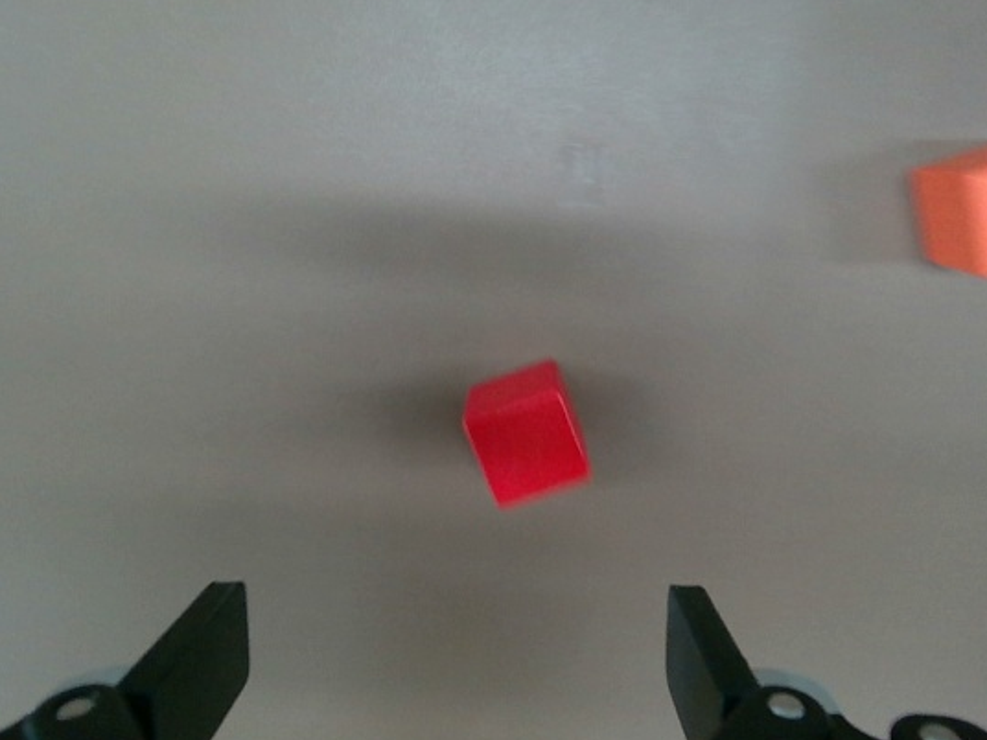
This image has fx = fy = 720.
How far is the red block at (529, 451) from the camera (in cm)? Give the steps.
Real span ≈ 6.1 cm
Edge pixels: (504, 376), (545, 495)
Span in the image = √((545 − 504)² + (495 − 376)²) = 126 px
Distance = focal length × real span ÷ span in the image = 720 × 6.1 ÷ 126 = 34.9 cm
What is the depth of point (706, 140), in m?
0.340
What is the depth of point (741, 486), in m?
0.390
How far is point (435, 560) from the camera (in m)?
0.404
